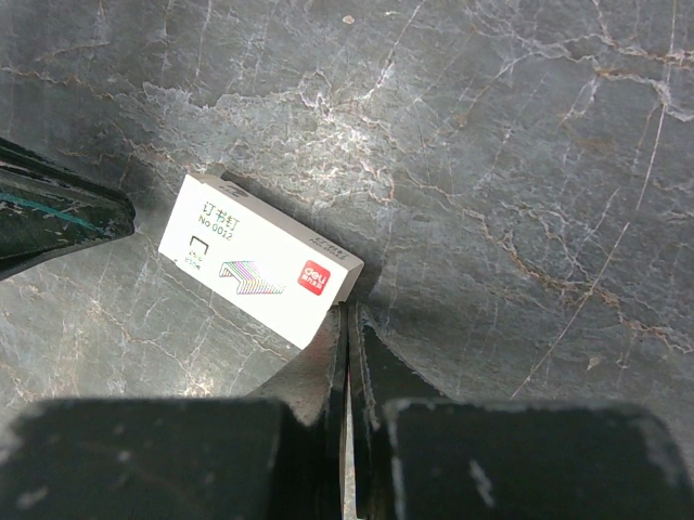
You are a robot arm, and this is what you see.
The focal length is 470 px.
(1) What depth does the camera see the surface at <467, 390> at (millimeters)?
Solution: About 146 mm.
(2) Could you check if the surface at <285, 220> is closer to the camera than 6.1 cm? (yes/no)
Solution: No
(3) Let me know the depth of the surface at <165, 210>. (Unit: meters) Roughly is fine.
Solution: I'd say 0.17 m.
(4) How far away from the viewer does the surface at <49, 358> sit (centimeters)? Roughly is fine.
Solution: Somewhere near 21 cm.
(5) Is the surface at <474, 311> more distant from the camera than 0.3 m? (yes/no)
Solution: No
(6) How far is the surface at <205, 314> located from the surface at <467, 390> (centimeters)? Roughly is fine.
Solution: ~10 cm
